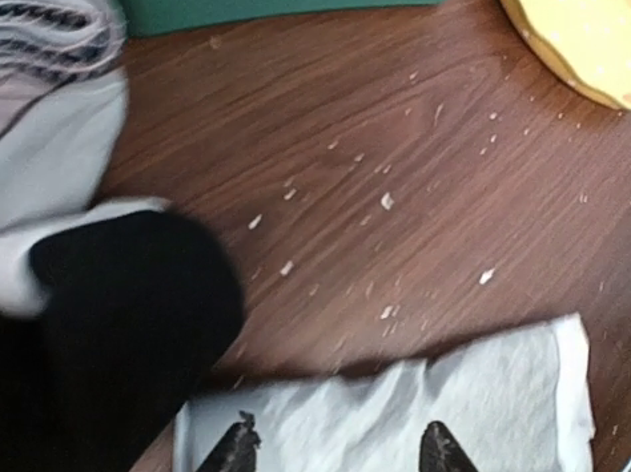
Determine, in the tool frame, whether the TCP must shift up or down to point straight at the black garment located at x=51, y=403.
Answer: Down.
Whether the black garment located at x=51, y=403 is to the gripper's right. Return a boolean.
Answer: False
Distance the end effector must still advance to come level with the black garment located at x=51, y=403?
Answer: 2.8cm.
